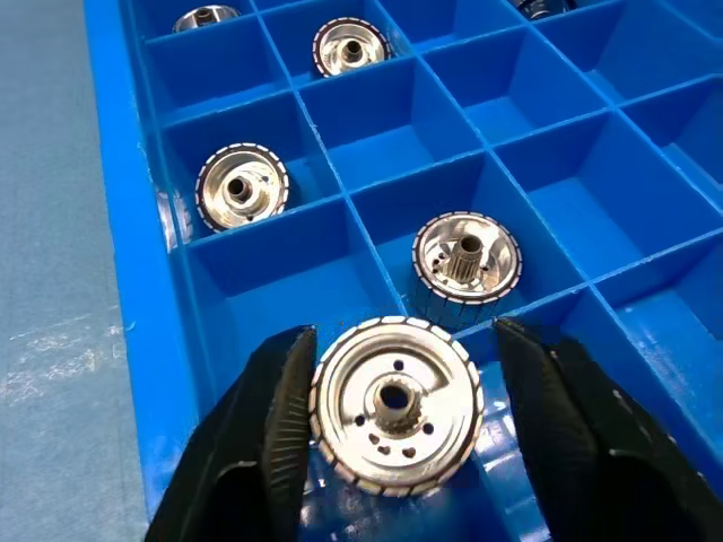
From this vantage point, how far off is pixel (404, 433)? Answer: 10.1 centimeters.
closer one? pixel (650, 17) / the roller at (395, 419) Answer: The roller at (395, 419), by the look of it.
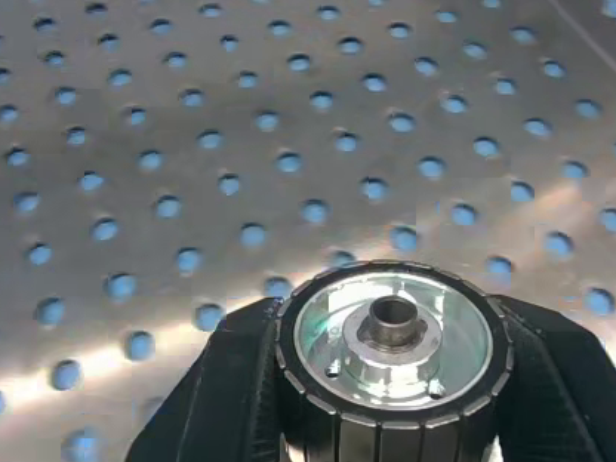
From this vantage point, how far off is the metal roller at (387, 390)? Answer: 8.0 centimeters.
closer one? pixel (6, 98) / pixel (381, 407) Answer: Pixel (381, 407), by the look of it.
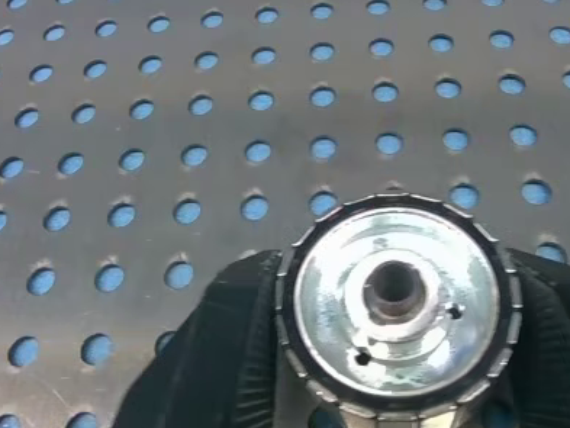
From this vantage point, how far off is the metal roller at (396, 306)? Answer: 8.7 centimeters.
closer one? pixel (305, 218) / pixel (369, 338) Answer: Pixel (369, 338), by the look of it.
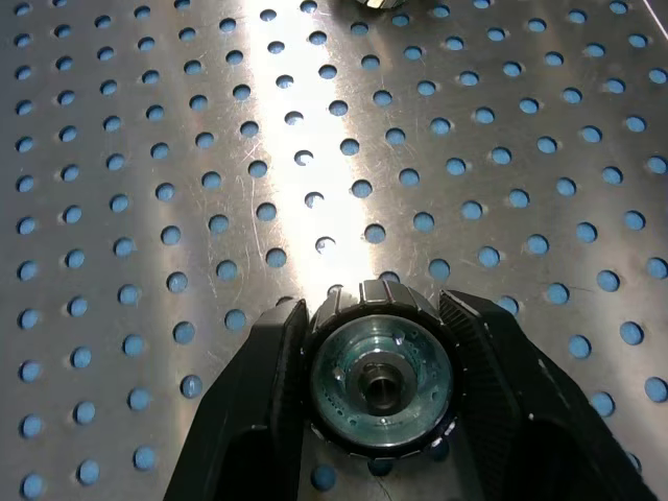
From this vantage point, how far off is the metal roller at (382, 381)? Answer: 9.0 centimeters.
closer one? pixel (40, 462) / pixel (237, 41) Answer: Pixel (40, 462), by the look of it.
